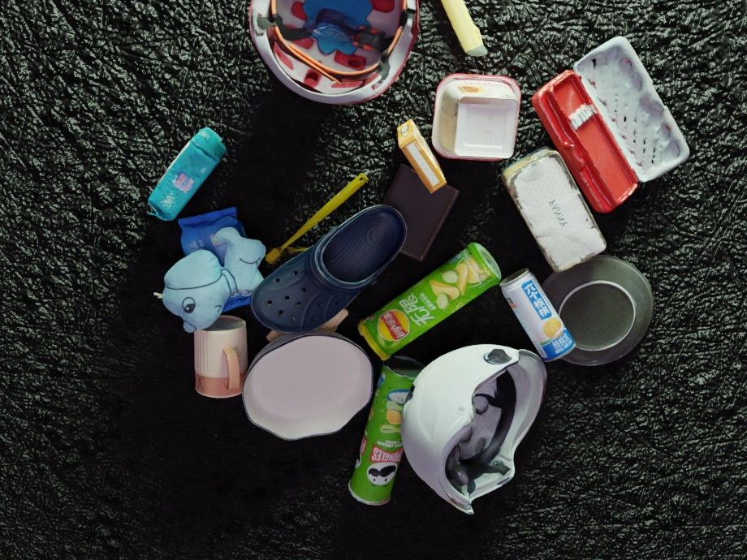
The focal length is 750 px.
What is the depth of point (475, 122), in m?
0.935
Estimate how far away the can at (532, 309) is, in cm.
110.2
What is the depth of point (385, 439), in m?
1.143
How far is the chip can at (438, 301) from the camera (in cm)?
110.5
